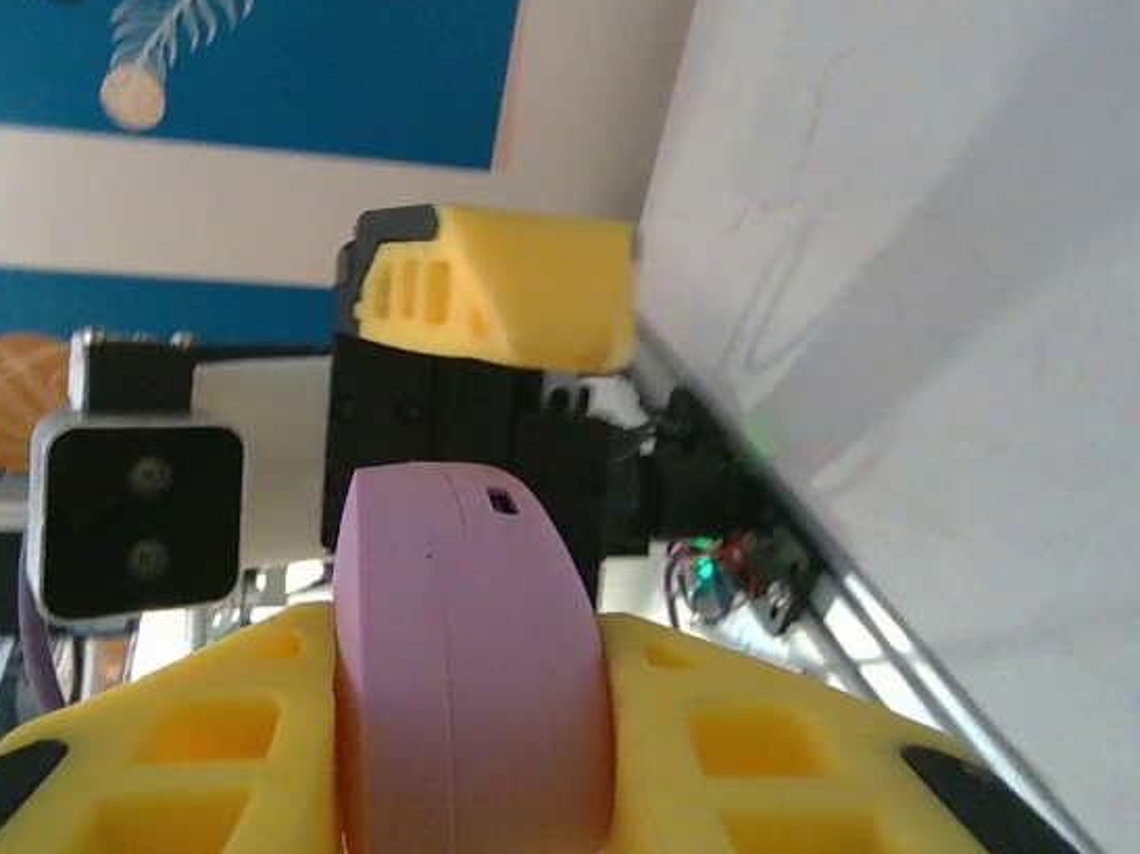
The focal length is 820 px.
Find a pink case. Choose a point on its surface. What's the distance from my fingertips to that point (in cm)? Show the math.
Where the fingertips would meet: at (480, 651), depth ~ 9.4 cm
Pink case: at (476, 707), depth ~ 7.2 cm
Ahead = object depth - fingertip depth = 7.2 - 9.4 = -2.2 cm
Right of the fingertips ~ -0.1 cm
Down from the fingertips ~ -0.3 cm
Straight-line distance = sqrt(ahead**2 + right**2 + down**2) = sqrt((-2.2)**2 + (-0.1)**2 + (-0.3)**2) = 2.2 cm
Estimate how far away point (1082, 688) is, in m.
0.32
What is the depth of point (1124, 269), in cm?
31.2
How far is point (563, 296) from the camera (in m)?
0.12
